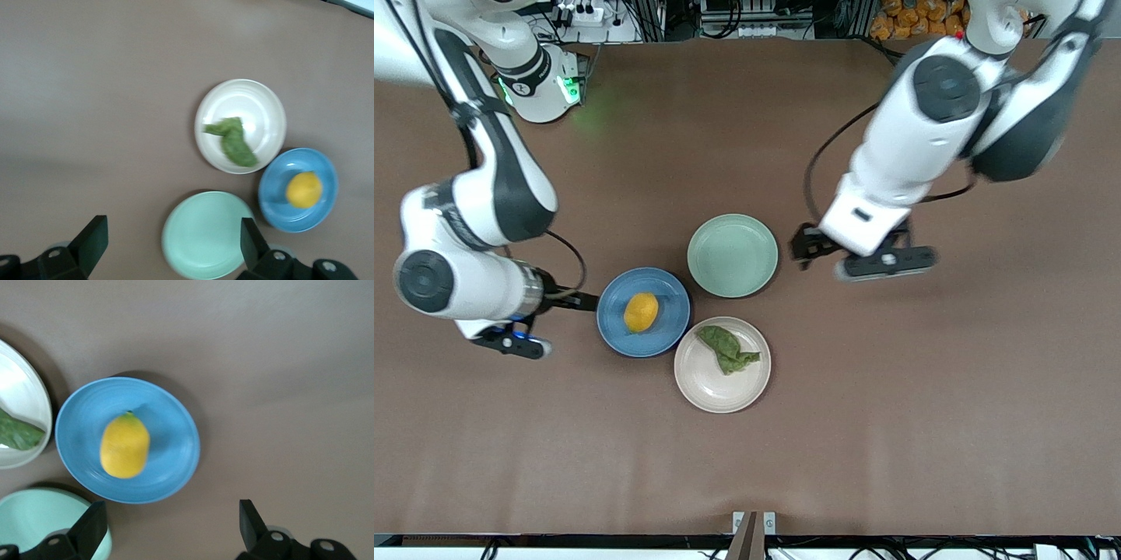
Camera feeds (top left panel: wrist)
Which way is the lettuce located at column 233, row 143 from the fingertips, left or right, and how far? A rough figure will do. right 4in
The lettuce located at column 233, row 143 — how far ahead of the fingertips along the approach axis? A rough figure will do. 12in
